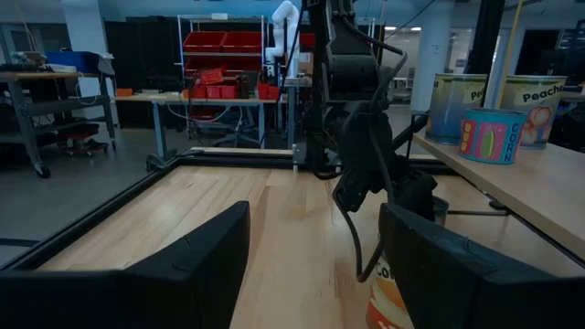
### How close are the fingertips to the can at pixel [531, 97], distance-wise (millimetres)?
roughly 445 mm

